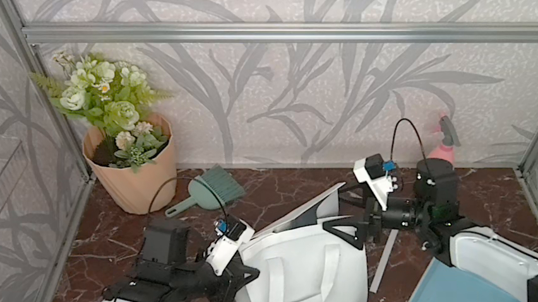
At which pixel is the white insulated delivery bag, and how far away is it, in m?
(309, 281), 0.847 m
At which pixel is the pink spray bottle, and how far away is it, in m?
(446, 152), 1.088 m
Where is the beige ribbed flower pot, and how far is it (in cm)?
(140, 189), 105.3 cm
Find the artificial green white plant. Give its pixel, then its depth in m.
(128, 139), 1.012 m
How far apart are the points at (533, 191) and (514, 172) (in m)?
0.072
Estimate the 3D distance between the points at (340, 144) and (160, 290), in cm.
73.6
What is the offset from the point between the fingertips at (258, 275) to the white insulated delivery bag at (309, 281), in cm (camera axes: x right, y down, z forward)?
9.2, 1.5, 2.5
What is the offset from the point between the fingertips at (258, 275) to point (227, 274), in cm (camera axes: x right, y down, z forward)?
-4.4, -1.4, -8.5
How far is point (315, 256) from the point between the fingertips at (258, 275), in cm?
10.6
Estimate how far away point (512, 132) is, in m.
1.200
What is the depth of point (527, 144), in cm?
122.5
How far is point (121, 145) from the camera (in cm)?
101.6
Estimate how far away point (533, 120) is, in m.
1.175
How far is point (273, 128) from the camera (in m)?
1.188
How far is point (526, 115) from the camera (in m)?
1.159
